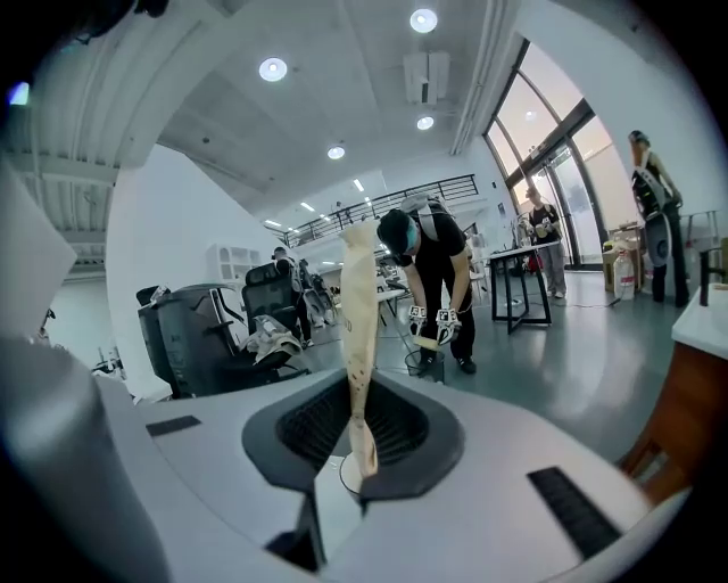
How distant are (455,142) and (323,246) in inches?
234.21

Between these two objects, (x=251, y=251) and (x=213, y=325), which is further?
(x=251, y=251)

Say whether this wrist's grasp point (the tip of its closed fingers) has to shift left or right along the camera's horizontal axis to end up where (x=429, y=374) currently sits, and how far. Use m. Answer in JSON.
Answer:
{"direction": "right", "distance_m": 0.388}

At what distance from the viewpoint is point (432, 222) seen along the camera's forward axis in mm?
878

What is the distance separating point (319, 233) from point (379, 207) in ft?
8.71

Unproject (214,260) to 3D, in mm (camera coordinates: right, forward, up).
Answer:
(-2221, 2104, 412)

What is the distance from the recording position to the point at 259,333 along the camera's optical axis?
4.133 feet

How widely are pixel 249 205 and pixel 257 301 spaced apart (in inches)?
275.85

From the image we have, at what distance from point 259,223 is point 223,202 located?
976 mm

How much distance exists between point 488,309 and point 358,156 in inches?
242.72

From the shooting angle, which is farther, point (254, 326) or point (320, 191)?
point (320, 191)

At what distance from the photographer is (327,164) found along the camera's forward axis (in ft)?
17.75

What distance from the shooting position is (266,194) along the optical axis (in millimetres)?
6116

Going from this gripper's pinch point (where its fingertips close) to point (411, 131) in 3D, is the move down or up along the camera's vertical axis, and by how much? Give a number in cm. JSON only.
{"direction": "up", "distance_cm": 524.4}

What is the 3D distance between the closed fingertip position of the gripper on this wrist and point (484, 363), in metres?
1.41

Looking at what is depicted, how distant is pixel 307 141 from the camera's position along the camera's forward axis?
4.46m

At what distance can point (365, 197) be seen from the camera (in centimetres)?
627.9

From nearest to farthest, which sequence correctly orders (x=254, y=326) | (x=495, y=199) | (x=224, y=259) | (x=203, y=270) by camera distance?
(x=254, y=326), (x=203, y=270), (x=224, y=259), (x=495, y=199)

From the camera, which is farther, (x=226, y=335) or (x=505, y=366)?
(x=226, y=335)

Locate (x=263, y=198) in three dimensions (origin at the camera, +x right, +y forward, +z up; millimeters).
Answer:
(-4166, 6204, 3750)

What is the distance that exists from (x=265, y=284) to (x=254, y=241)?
7.525 ft

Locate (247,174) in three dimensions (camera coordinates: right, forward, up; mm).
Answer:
(-4187, 4922, 4119)

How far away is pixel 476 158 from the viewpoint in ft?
13.79

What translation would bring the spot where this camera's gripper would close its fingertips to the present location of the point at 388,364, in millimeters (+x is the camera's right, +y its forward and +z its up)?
(249, 1392, -661)

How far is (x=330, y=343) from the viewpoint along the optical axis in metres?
2.44

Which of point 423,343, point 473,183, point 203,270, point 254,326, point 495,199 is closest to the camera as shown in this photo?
point 423,343

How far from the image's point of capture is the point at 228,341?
1156 mm
